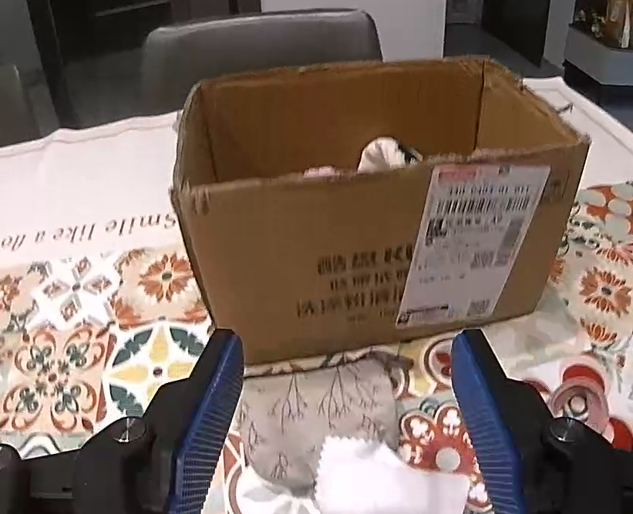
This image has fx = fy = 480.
(1) In this picture, how far from the camera is the point at [542, 62]? Use cm. Just the number.
Solution: 252.4
(2) Check whether the distance from the camera to the point at [503, 459] exceeds 20 cm.
Solution: nope
(3) The point at [161, 308] vs the point at [336, 246]: is the first one farther from the camera?
Solution: yep
(4) I want to know how far the point at [269, 152] is from the camera. Use cm. Just the number.
Solution: 36.5
